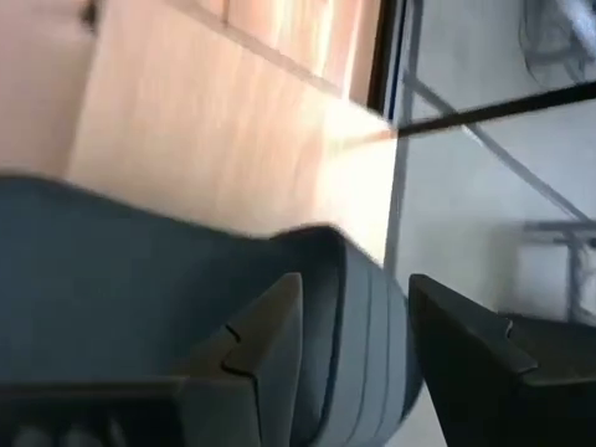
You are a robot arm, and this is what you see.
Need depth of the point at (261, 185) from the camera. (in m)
0.217 m or so.

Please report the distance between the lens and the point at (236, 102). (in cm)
Close to 20.8 cm.

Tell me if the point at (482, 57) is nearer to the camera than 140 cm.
Nope

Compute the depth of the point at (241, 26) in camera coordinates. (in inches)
It's 10.4 in away.

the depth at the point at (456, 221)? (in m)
Approximately 2.061 m.

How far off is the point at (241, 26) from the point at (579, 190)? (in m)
Somewhere around 3.860 m.

